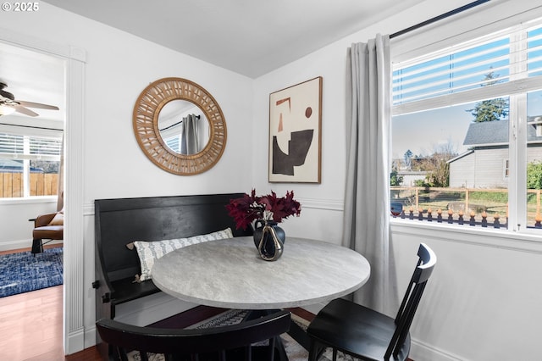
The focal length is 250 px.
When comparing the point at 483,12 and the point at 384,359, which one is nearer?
the point at 384,359

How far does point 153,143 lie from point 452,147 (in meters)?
2.42

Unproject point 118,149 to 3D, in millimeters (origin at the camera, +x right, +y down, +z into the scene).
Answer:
(-1288, -260, 2146)

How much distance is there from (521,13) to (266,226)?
189 cm

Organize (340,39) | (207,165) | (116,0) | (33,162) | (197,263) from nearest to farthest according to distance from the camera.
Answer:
1. (197,263)
2. (116,0)
3. (340,39)
4. (207,165)
5. (33,162)

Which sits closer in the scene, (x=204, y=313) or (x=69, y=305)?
(x=69, y=305)

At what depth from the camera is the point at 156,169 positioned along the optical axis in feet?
7.77

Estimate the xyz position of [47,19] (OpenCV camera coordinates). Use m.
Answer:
(-1.60, -1.15, 1.82)

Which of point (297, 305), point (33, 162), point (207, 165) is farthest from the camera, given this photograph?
point (33, 162)

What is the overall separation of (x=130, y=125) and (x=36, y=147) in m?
4.34

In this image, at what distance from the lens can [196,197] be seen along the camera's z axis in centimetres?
260

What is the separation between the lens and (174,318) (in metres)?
2.38

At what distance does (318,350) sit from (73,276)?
1828 mm

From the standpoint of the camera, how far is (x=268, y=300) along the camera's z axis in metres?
1.01

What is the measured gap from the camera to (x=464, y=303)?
1601 mm

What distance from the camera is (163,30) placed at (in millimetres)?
2154

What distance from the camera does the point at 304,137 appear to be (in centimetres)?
256

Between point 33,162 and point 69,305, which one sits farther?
point 33,162

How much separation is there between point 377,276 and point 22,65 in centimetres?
413

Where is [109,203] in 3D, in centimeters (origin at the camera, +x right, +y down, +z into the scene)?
(-129, 19, 204)

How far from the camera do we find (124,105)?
85.5 inches

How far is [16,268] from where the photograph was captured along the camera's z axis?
11.7 feet

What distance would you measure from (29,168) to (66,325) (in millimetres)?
4542
